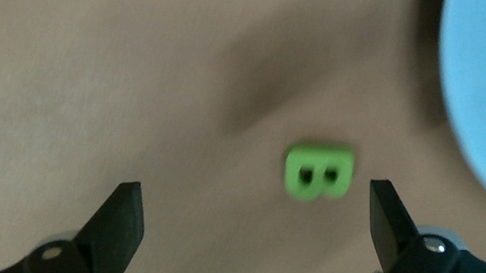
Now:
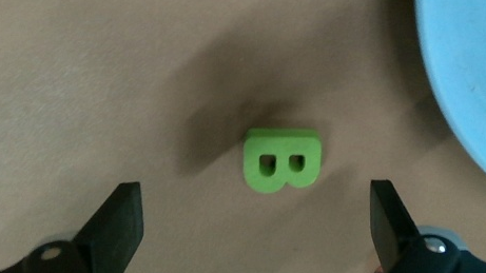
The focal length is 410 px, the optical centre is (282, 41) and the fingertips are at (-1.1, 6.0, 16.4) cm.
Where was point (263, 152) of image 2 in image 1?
[303, 164]
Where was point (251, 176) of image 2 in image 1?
[291, 186]
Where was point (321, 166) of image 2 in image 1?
[352, 177]
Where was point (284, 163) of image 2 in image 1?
[320, 175]
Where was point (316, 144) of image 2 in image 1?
[349, 158]
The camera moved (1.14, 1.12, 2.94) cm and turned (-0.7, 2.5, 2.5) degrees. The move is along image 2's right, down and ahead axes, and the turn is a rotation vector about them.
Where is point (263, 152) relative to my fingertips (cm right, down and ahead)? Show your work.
Match in image 1: (303, 164)
Lens distortion: small
Without the rotation = (303, 164) rotated by (0.7, -2.5, -2.5) degrees = (290, 158)
Shift in x = 290 - 263 = 27 px
Pixels from centre = 290 - 282 = 8 px
Depth = (focal length · move right - pixels from centre · move ahead) / shift = (410 · 1.14 - 8 · 2.94) / 27 = (467.4 - 23.52) / 27 = 443.88 / 27 = 16.4 cm
Right of the camera = (x - centre x) · depth / focal length = (263 - 282) · 16.4 / 410 = -0.8 cm
Down from the camera = (y - centre y) · depth / focal length = (152 - 41) · 16.4 / 410 = 4.4 cm
From the fingertips = (right, down, depth) - fingertips = (-0.8, 4.4, 16.4) - (-1.1, 6.0, 16.4) = (0.3, -1.6, 0.0) cm
If I closed now, would that point be between the fingertips? maybe
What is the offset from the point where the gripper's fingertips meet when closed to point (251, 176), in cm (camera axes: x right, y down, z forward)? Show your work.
Match in image 1: (291, 186)
Lens distortion: small
Without the rotation = (291, 186) rotated by (0.7, -2.5, -2.5) degrees = (279, 180)
Shift in x = 279 - 251 = 28 px
Pixels from centre = 279 - 282 = -3 px
Depth = (focal length · move right - pixels from centre · move ahead) / shift = (410 · 1.14 - (-3) · 2.94) / 28 = (467.4 - (-8.82)) / 28 = 476.22 / 28 = 17.0 cm
Right of the camera = (x - centre x) · depth / focal length = (251 - 282) · 17.0 / 410 = -1.3 cm
Down from the camera = (y - centre y) · depth / focal length = (176 - 41) · 17.0 / 410 = 5.6 cm
From the fingertips = (right, down, depth) - fingertips = (-1.3, 5.6, 17.0) - (-1.1, 6.0, 16.4) = (-0.2, -0.4, 0.6) cm
If I closed now, would that point be between the fingertips? maybe
